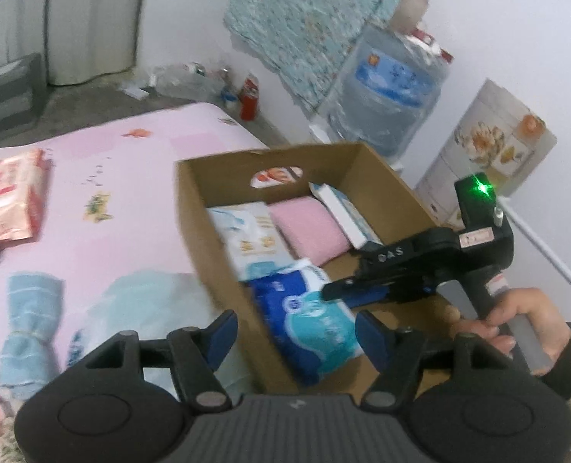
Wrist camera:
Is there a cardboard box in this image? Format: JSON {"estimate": true}
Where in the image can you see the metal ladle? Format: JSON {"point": null}
